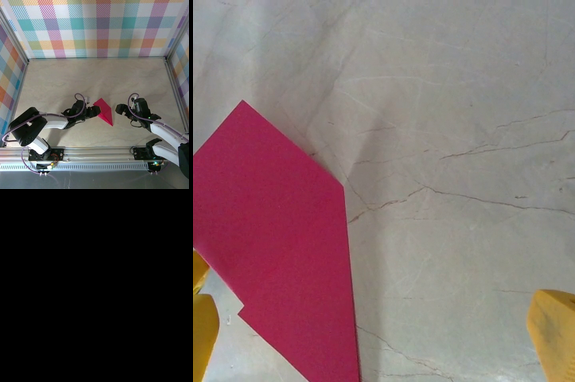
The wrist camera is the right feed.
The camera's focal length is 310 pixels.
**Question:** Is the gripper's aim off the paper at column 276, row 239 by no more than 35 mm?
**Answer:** No

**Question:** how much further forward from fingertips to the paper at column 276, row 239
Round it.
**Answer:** Looking down the gripper's axis, the fingertips are behind the paper at column 276, row 239 by 0.09 m.

